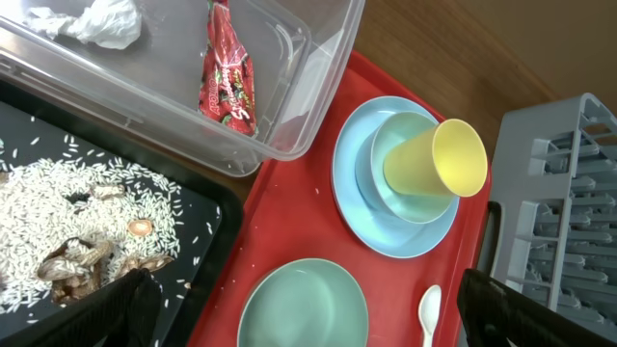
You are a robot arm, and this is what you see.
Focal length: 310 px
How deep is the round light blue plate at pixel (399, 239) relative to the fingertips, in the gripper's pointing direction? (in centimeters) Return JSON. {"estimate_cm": 22.5}
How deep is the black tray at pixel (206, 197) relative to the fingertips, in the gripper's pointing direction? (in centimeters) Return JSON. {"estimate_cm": 17.6}
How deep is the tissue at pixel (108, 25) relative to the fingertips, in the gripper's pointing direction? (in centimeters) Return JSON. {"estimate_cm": 19.7}
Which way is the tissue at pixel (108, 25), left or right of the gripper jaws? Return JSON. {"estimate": "left"}
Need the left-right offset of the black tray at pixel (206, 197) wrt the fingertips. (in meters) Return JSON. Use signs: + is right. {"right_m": -0.093}
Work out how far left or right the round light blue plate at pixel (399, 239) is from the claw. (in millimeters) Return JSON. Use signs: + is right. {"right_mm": 106}
